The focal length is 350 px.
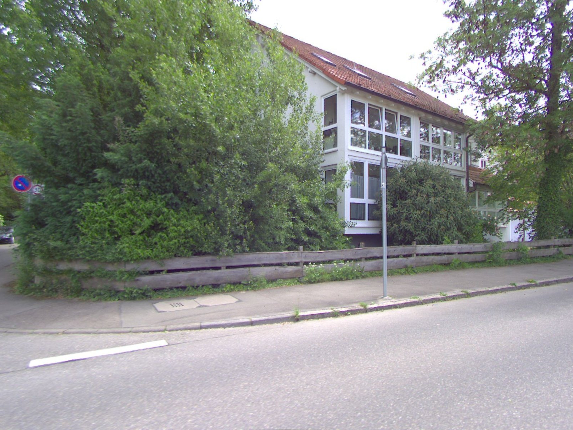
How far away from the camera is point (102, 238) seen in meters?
7.12

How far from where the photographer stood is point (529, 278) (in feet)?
30.5

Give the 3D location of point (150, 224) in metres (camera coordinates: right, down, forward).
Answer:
(-2.95, 0.19, 7.66)

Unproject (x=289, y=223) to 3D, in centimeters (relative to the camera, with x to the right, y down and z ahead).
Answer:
(7, 21, 969)

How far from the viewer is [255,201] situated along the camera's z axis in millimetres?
8954

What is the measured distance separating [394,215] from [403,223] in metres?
0.69

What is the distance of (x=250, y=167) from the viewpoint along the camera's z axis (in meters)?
10.3

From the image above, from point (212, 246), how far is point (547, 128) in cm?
1439

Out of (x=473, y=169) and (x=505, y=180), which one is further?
(x=473, y=169)

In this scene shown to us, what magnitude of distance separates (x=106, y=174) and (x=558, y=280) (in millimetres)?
11558

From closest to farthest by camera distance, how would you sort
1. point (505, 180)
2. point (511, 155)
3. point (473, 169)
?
1. point (511, 155)
2. point (505, 180)
3. point (473, 169)

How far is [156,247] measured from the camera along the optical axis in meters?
7.37

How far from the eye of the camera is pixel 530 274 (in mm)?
9801

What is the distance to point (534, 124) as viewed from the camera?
1400cm

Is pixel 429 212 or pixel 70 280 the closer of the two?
pixel 70 280

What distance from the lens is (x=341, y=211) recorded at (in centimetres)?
1311

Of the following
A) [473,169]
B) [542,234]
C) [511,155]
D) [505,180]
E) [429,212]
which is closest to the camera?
[429,212]

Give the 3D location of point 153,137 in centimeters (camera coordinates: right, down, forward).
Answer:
(-268, -150, 712)

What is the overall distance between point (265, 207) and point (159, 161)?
107 inches

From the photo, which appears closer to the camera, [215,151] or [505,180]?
[215,151]

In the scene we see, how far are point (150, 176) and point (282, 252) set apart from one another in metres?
3.44

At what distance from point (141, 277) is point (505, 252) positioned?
12.7 meters

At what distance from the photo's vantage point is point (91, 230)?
719 centimetres
